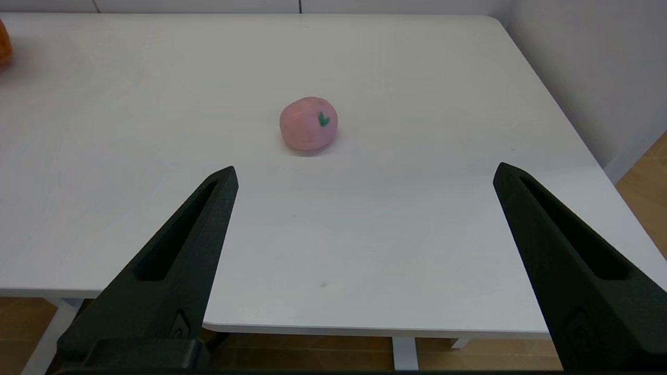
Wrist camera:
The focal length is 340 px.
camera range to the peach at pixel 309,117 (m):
0.338
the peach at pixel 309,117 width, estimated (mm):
61
